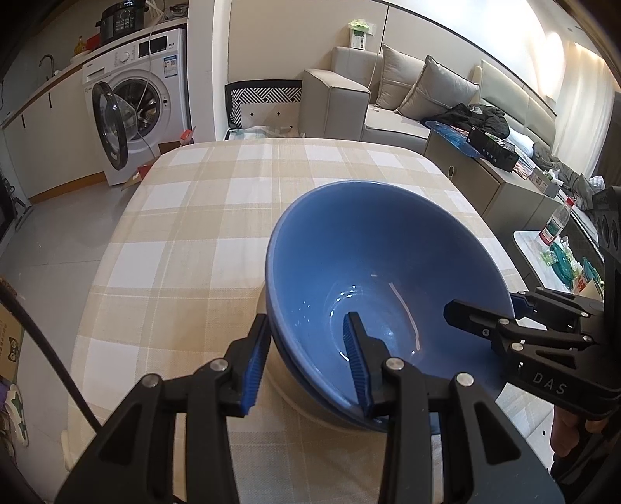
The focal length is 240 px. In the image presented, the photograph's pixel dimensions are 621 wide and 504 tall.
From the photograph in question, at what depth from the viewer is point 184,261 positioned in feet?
0.877

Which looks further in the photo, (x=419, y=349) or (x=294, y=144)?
(x=294, y=144)

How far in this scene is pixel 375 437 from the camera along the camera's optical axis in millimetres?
163

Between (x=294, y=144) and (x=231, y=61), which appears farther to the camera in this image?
(x=231, y=61)

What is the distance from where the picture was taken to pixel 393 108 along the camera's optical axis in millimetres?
1255

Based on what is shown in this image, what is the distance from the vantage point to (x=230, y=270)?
0.267 metres

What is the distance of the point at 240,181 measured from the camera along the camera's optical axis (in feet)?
1.278

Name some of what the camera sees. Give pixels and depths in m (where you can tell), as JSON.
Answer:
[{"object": "large blue bowl", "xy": [373, 252], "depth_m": 0.195}, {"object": "checked tablecloth", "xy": [217, 217], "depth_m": 0.324}, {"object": "grey sofa", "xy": [393, 121], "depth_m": 1.077}, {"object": "low cabinet", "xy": [485, 182], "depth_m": 0.576}, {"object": "washing machine", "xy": [132, 113], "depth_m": 0.688}, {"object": "bottle", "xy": [557, 225]}]

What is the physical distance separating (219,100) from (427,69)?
47.69 inches

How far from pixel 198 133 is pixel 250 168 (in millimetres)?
930

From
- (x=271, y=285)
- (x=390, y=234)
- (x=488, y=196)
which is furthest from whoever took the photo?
(x=488, y=196)

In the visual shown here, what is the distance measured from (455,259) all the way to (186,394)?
8.00 inches

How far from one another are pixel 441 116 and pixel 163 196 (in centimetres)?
145.5

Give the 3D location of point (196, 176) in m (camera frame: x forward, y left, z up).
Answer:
(0.394, 0.209, 0.153)

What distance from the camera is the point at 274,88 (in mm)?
1344

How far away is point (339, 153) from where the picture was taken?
0.502 meters

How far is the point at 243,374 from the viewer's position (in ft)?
0.240

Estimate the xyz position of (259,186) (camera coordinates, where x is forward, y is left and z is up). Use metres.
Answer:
(0.383, 0.083, 0.119)
